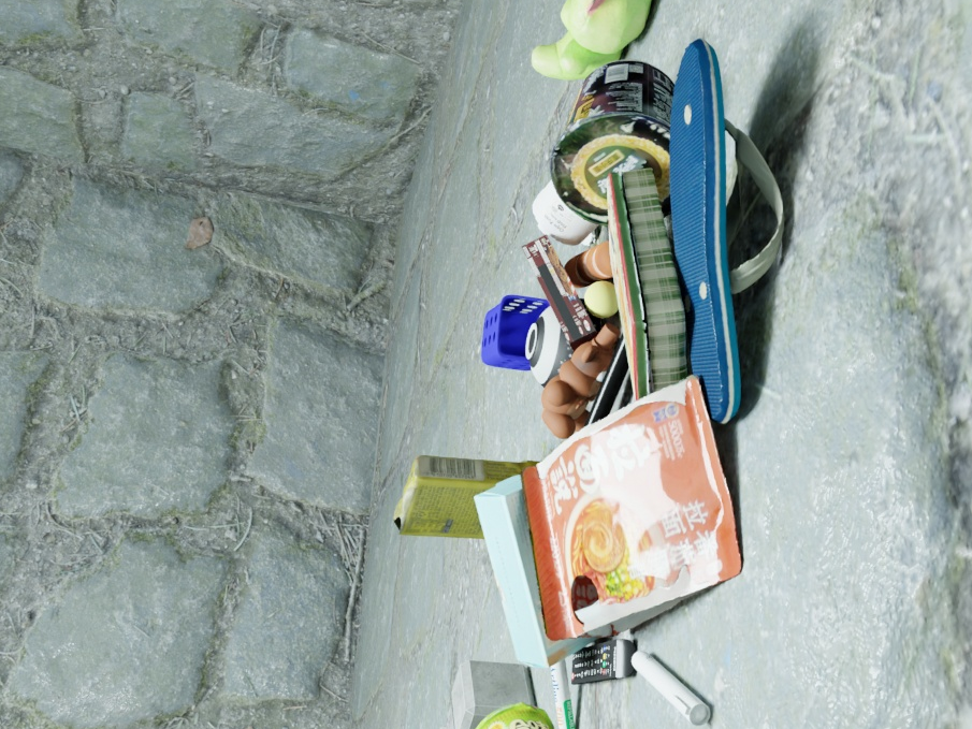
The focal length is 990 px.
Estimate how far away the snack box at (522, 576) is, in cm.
94.0
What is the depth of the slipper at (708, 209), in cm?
77.2
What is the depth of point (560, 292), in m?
1.08
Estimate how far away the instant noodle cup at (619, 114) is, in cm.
94.9
